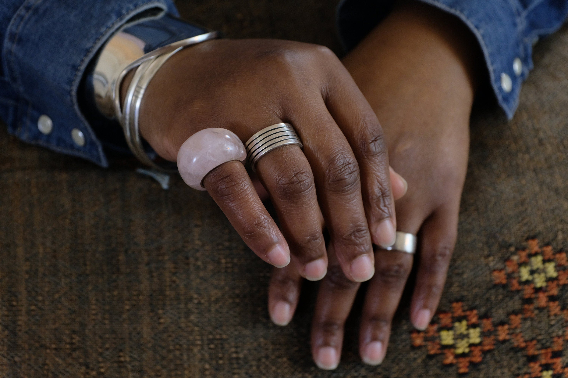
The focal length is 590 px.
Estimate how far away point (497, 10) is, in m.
0.315
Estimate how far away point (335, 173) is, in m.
0.224
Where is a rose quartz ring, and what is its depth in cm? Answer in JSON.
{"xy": [207, 154], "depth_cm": 21.4}
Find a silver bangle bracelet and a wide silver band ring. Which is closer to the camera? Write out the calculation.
Silver bangle bracelet: at (139, 91), depth ≈ 26.0 cm
Wide silver band ring: at (270, 141), depth ≈ 22.3 cm
Compare the depths: 22.3 < 26.0
Answer: wide silver band ring
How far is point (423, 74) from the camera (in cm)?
30.6
